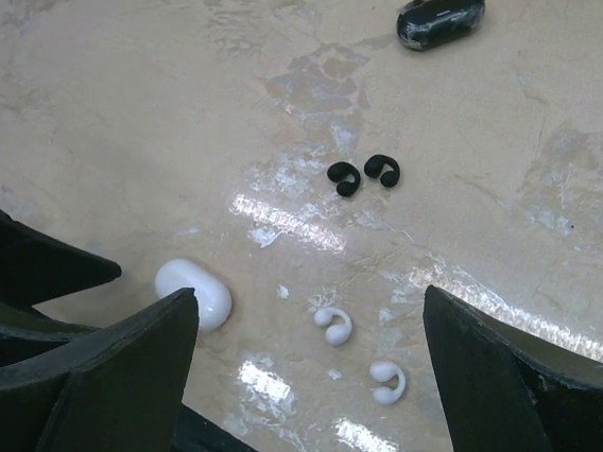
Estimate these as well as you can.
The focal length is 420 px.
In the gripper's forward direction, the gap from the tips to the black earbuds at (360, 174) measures 16.5 cm.
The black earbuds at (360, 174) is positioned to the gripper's right.
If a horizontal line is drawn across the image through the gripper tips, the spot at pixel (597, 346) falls below it.
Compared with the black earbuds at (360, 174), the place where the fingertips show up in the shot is lower.
